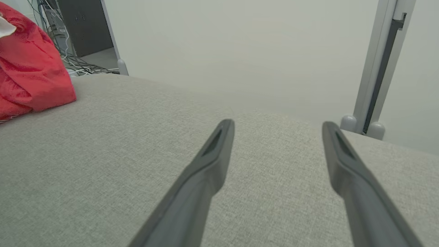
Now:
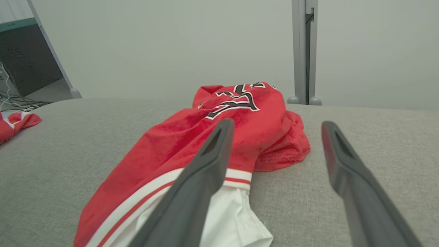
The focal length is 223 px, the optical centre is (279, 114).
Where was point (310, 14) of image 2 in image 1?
[400, 21]
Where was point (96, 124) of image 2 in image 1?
[121, 116]
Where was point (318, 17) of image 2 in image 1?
[409, 26]
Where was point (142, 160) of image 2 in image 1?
hidden
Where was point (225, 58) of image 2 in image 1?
[281, 56]
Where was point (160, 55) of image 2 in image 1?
[210, 41]
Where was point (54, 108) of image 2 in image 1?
[87, 83]
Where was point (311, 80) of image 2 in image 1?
[379, 101]
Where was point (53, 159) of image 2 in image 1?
[56, 158]
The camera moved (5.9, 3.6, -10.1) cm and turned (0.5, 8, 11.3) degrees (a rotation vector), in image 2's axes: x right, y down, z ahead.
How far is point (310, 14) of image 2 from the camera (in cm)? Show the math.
Same point in image 1: (400, 21)
Lens distortion: small
Corrected for the turn = (400, 21) rotated by (-0.5, -8, -11.3) degrees = (344, 11)
Disparity in x = 344 - 310 = 34 px
Pixels from centre = 344 - 279 = 65 px
Depth = (focal length × move right - pixels from centre × move ahead) / disparity = (223 × 5.9 - 65 × (-10.1)) / 34 = (1315.7 - (-656.5)) / 34 = 1972.2 / 34 = 58.0 cm
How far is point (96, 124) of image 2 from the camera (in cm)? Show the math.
Same point in image 1: (121, 116)
Lens distortion: small
Corrected for the turn = (121, 116) rotated by (-0.5, -8, -11.3) degrees = (73, 156)
Disparity in y = 156 - 124 = 32 px
Pixels from centre = 156 - 114 = 42 px
Depth = (focal length × move down - pixels from centre × move ahead) / disparity = (223 × 3.6 - 42 × (-10.1)) / 32 = (802.8 - (-424.2)) / 32 = 1227 / 32 = 38.3 cm
